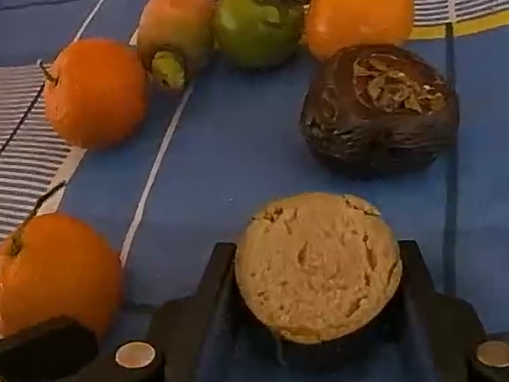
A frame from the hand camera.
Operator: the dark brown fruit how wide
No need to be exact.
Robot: 4 cm wide.
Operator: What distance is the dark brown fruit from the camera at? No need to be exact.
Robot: 13 cm or so.
